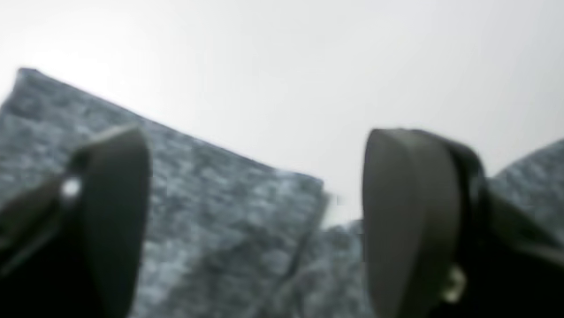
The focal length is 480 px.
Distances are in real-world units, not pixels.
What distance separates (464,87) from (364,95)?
3.4cm

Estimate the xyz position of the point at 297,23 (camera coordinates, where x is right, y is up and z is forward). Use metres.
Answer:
(0.005, 0.045, 0.165)

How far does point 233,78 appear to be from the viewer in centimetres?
16.0

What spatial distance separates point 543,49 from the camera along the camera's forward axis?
0.559 ft

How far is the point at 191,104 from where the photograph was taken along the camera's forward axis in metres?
0.157

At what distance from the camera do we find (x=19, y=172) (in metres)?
0.149

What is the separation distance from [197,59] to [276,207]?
2.18 inches

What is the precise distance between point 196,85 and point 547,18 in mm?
123

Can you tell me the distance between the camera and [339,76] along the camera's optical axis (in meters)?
0.163

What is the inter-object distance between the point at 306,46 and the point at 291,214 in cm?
5.7

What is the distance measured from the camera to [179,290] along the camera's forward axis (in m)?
0.140

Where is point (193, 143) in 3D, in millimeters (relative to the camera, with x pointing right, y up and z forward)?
(-29, 5, 155)

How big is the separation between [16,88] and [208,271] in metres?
0.086

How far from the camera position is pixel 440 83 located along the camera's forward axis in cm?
16.5

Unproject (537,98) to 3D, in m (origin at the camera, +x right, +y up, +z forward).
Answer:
(0.086, 0.020, 0.167)

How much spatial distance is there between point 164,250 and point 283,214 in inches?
1.50

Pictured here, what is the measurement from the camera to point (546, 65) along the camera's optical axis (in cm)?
16.9

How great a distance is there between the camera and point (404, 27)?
168 mm
